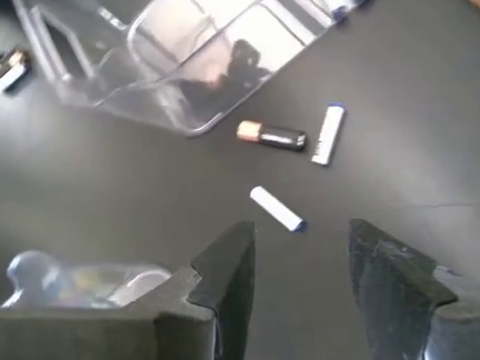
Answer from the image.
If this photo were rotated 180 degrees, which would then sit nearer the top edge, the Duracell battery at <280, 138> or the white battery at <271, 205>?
The white battery

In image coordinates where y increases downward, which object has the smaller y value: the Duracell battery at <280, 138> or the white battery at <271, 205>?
The Duracell battery

